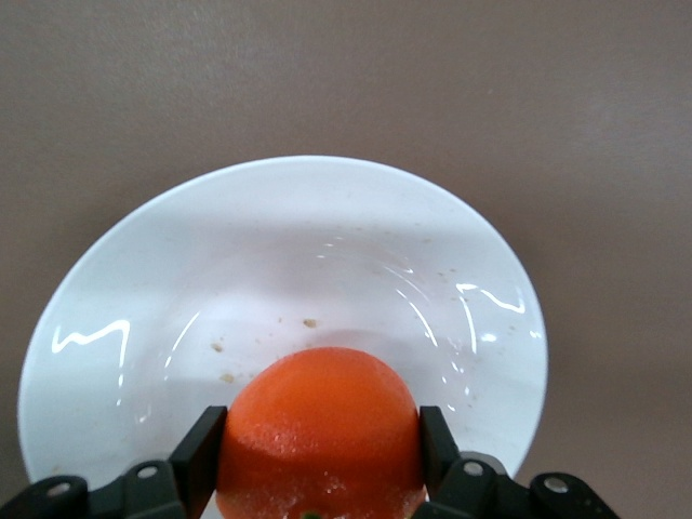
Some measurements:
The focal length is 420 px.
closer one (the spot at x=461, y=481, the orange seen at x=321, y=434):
The spot at x=461, y=481.
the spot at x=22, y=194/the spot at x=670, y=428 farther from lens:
The spot at x=670, y=428.
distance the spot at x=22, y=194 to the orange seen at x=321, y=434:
15.5 centimetres.
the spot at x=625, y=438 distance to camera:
27.9 centimetres.
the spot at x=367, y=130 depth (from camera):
19.1 centimetres.
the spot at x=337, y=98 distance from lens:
18.4 centimetres.
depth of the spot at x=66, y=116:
16.5 centimetres.
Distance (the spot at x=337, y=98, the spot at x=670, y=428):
31.0 centimetres.
